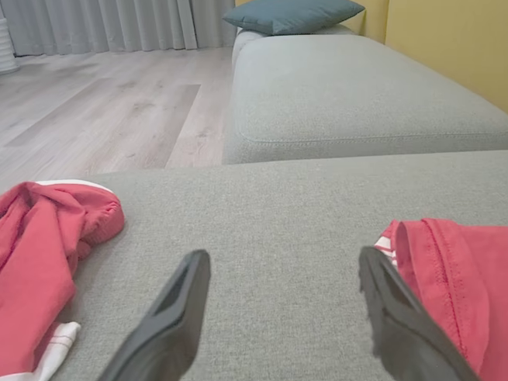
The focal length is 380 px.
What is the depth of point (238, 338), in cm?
24.6
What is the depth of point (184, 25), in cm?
338.9
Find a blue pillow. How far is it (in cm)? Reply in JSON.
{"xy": [301, 11], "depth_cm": 159.0}
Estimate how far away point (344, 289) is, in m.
0.277
